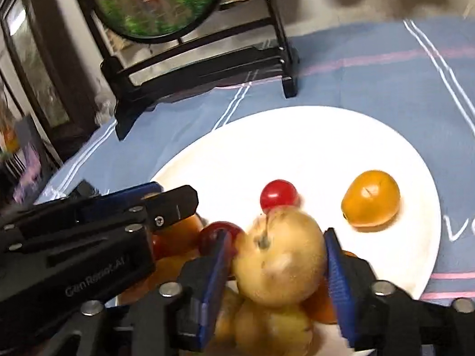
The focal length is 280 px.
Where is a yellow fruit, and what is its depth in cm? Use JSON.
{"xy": [371, 202], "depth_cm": 16.9}
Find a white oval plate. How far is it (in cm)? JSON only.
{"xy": [318, 149], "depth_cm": 25.9}
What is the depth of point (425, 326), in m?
0.059
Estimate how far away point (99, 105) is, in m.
1.378
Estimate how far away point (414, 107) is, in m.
0.269
